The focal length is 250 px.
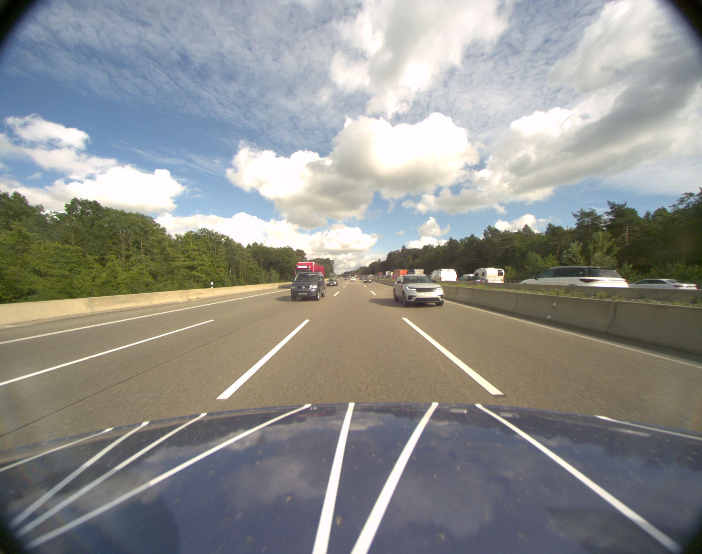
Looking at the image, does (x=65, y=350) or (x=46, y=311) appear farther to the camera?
(x=46, y=311)

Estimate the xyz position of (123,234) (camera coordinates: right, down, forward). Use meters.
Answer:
(-55.59, -10.95, 59.87)

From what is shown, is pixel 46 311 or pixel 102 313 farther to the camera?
pixel 102 313

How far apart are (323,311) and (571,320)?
368 inches

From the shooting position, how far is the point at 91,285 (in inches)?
1262

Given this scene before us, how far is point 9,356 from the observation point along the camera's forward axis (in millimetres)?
5804

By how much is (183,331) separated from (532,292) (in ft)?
44.1

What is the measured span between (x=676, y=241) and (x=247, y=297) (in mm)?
65456

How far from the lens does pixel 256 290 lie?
106ft

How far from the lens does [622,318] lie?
18.8ft

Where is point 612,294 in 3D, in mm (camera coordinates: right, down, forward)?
(7535, 435, 7135)

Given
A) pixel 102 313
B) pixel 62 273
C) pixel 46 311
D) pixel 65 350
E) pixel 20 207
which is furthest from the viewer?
pixel 20 207

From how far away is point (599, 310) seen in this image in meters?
6.27

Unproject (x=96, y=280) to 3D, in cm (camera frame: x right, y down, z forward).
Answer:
(-3957, 9, 3810)

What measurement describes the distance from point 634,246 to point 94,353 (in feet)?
237

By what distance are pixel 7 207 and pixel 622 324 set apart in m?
91.6

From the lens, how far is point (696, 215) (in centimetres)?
3791

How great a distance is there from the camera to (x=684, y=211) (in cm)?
3937

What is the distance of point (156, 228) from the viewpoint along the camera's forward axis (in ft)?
195

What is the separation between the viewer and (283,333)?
24.6ft

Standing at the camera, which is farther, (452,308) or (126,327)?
(452,308)

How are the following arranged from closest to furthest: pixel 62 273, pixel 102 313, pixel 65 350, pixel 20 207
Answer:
pixel 65 350 < pixel 102 313 < pixel 62 273 < pixel 20 207

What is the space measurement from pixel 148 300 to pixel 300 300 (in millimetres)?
9385
